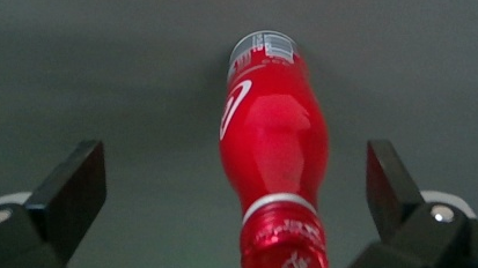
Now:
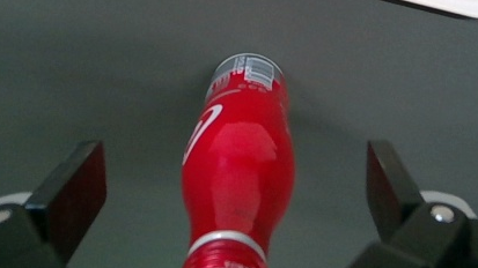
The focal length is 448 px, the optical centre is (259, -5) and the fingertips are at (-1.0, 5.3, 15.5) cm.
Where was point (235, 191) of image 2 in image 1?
[278, 158]
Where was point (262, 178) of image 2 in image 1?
[301, 143]
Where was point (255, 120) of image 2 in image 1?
[284, 92]
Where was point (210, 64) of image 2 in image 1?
[225, 46]
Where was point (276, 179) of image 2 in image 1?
[313, 143]
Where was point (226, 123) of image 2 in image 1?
[257, 96]
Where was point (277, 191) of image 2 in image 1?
[316, 154]
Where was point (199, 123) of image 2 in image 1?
[230, 99]
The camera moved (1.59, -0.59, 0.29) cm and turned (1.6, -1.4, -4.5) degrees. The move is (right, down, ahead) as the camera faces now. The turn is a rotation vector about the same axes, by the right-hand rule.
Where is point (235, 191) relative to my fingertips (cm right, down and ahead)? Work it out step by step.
Match in image 1: (278, 158)
Lens distortion: small
With the camera's turn undone = (278, 158) rotated by (-1.6, 1.4, 4.5) degrees = (276, 174)
Shift in x = 276 - 235 = 41 px
Pixels from centre = 276 - 259 = 17 px
Depth = (focal length * move right - pixels from centre * move ahead) / shift = (448 * 1.59 - 17 * 0.29) / 41 = (712.32 - 4.93) / 41 = 707.39 / 41 = 17.3 cm
Right of the camera = (x - centre x) * depth / focal length = (235 - 259) * 17.3 / 448 = -0.9 cm
Down from the camera = (y - centre y) * depth / focal length = (191 - (-5)) * 17.3 / 448 = 7.6 cm
Offset = (right, down, depth) - fingertips = (-0.9, 7.6, 17.3) - (-1.0, 5.3, 15.5) = (0.1, 2.3, 1.8) cm
Is that point where the fingertips would close? no
